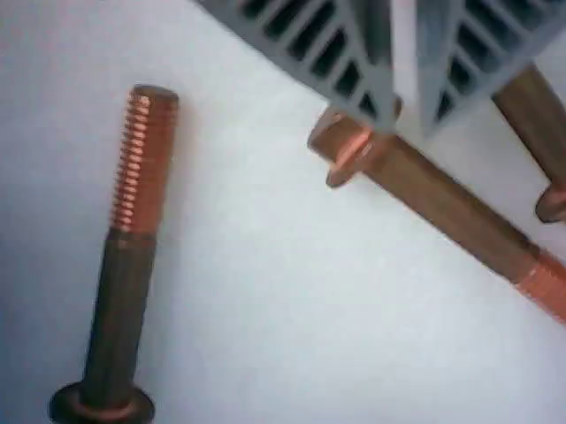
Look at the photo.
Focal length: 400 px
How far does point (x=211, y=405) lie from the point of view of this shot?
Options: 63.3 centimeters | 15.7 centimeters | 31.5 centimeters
15.7 centimeters
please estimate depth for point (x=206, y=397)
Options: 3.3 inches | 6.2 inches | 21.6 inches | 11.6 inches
6.2 inches
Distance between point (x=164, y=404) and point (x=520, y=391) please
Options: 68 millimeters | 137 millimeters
137 millimeters
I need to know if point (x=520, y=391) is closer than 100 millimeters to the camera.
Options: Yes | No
No
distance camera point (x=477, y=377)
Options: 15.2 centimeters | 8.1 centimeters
15.2 centimeters
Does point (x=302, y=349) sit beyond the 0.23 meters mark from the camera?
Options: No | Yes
No
